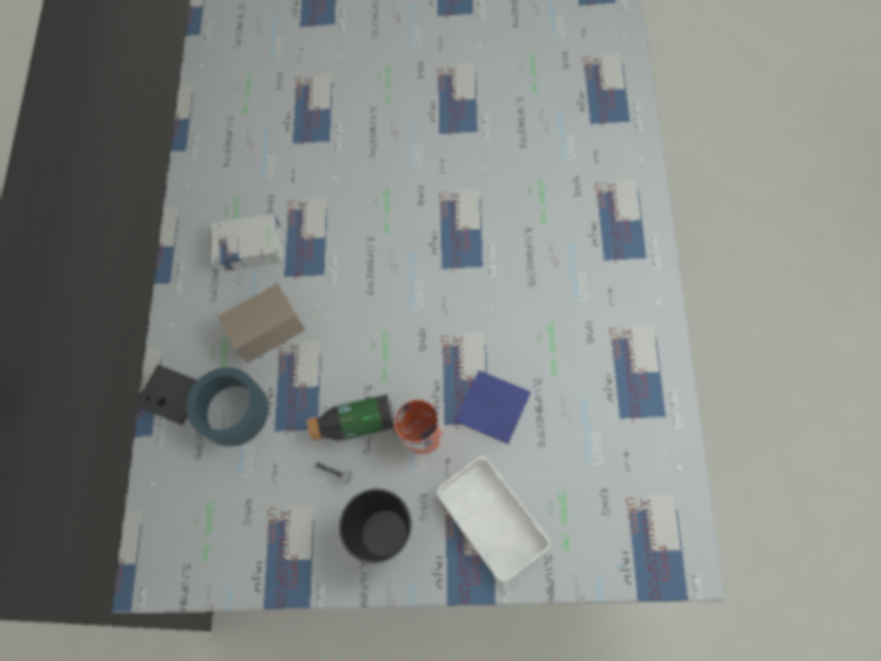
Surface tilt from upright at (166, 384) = 90°
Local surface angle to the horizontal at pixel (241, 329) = 0°
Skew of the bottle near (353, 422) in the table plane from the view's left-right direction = 12°
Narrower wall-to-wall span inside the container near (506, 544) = 76 mm
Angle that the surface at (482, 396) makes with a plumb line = 90°
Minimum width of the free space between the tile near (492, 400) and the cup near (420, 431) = 20 mm
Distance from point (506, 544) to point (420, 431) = 189 mm
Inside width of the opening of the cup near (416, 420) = 55 mm
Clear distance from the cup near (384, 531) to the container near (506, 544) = 48 mm
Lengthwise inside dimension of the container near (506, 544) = 141 mm
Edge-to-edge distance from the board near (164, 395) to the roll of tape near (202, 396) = 9 mm
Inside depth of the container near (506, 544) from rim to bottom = 25 mm
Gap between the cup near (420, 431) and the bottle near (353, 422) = 9 mm
